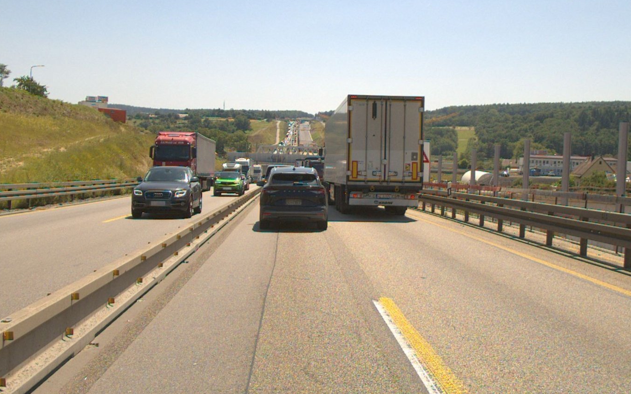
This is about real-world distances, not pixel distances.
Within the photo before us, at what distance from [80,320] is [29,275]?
182 inches

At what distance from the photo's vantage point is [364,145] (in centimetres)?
2486

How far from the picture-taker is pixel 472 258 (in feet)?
45.1

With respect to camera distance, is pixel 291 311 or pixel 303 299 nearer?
pixel 291 311

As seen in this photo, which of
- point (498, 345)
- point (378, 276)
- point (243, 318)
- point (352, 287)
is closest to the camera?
point (498, 345)

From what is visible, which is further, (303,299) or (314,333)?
(303,299)

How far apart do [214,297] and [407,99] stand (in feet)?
54.7

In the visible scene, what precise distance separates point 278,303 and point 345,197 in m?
18.9

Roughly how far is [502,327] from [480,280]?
11.1ft

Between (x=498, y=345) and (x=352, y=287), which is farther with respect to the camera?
(x=352, y=287)

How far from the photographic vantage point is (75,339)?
615cm

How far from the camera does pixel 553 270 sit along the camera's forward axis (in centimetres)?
1237

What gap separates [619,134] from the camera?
2463 centimetres

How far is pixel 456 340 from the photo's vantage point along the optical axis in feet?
22.7

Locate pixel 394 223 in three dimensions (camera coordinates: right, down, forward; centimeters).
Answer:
(232, 75, 2218)

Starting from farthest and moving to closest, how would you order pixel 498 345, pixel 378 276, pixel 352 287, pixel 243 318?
pixel 378 276 → pixel 352 287 → pixel 243 318 → pixel 498 345

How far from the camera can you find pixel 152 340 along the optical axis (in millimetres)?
6658

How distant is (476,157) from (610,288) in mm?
34820

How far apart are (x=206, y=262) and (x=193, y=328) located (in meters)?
5.17

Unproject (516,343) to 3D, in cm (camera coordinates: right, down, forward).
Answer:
(178, 124, 674)

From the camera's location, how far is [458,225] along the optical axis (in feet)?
72.6

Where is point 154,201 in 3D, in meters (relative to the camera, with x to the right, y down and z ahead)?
(-5.15, 0.14, 23.95)

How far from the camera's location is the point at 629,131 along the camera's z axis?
2457cm
